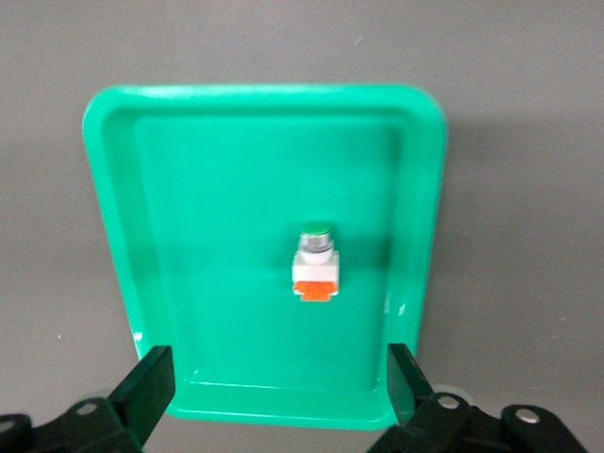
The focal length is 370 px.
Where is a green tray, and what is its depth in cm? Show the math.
Pixel: (212, 175)
Edge pixels: (112, 255), (428, 258)
Size in pixels = √((428 − 112)² + (258 − 255)²) = 316 px
Physical size ≈ 26.4 cm
Distance = focal length × physical size ÷ size in pixels = 370 × 26.4 ÷ 316 = 30.9 cm
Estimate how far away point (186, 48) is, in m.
0.267
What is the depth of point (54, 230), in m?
0.340
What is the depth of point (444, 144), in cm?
25.4
